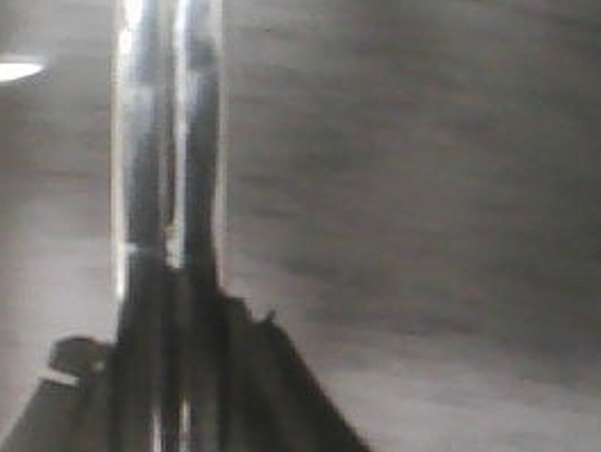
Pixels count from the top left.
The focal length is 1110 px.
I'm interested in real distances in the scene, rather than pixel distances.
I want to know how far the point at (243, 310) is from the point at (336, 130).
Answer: 42 millimetres
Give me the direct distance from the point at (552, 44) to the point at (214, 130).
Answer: 56 millimetres
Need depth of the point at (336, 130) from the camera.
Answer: 157 millimetres
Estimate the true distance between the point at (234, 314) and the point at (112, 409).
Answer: 26 millimetres
